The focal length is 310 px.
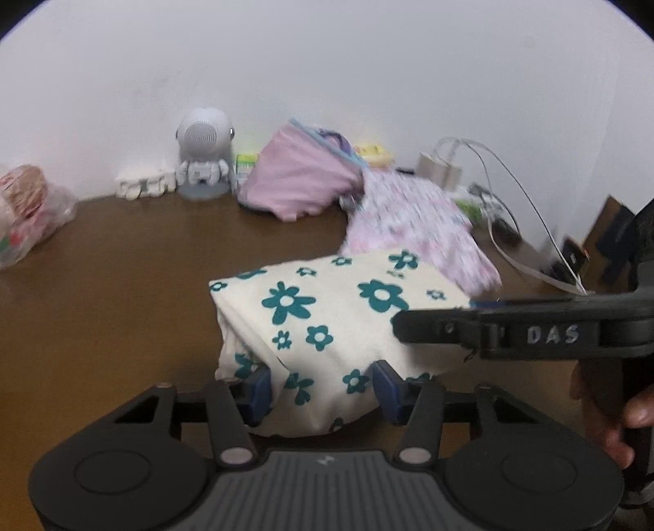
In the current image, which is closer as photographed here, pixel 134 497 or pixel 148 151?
pixel 134 497

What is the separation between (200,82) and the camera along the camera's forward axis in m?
0.337

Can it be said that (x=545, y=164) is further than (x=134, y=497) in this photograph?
Yes

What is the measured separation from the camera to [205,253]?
29.8 cm

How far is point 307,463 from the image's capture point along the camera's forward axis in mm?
58

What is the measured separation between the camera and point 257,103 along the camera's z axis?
390mm

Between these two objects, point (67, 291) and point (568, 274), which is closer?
point (67, 291)

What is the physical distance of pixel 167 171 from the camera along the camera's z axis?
39.0 centimetres

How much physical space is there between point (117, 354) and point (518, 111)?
0.830m

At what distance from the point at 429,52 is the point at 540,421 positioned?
57.5 cm

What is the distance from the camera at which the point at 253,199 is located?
0.365 meters

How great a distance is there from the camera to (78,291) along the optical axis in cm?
22.2

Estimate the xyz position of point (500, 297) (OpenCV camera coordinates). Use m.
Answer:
(0.207, 0.009, 0.325)

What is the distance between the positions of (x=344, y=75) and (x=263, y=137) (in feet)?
0.548

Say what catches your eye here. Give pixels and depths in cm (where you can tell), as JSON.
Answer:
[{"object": "folded pink patterned garment", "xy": [413, 221], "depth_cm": 33.3}, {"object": "plastic bag", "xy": [29, 213]}, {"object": "pink bag", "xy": [299, 180], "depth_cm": 36.9}, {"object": "brown table", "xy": [123, 266], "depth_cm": 26.2}, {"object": "grey robot toy", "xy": [204, 159], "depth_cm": 38.0}]

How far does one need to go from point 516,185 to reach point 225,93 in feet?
2.347

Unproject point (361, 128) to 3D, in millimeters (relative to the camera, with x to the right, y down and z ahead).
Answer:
(57, -279, 468)

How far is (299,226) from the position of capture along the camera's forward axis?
1.200 ft
